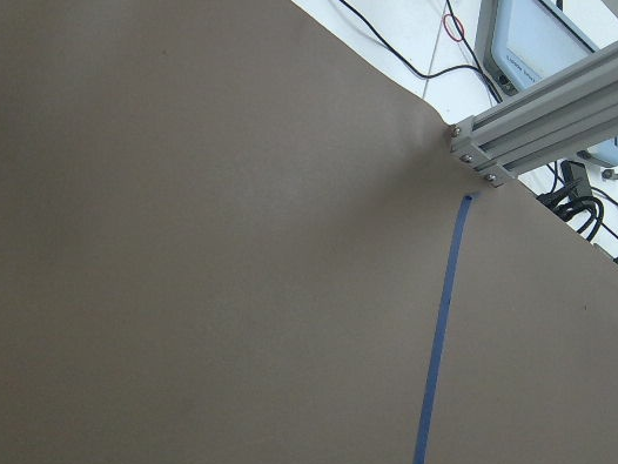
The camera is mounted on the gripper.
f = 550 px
Camera distance of the surface at 533,454, in millimeters? Roughly is fine. Reply in plain English.

Looking through the camera, the surface at 533,454 is about 453 mm away.

depth from camera for the surface at 494,435
Measure in millimeters. Roughly is fine. Reply in plain English.

The surface at 494,435 has a depth from the camera of 432 mm.

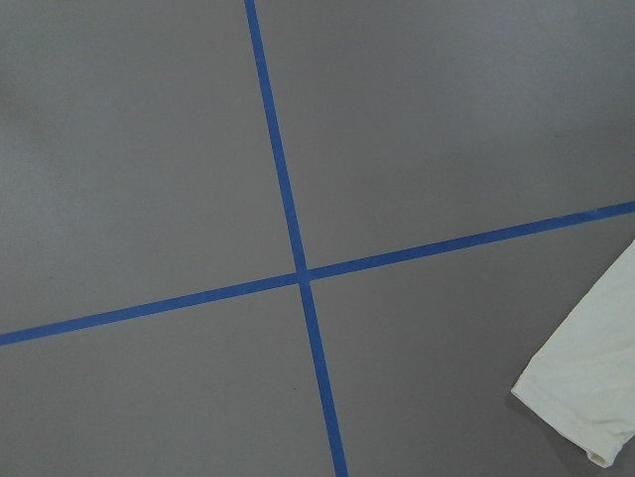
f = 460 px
Camera distance of the surface at 464,424, in millimeters? Roughly is fine. Reply in plain English.

Looking through the camera, the surface at 464,424 is about 378 mm away.

depth from camera for the surface at 15,415
Measure in millimeters. Roughly is fine. Reply in plain English.

The surface at 15,415 has a depth from the camera of 398 mm.

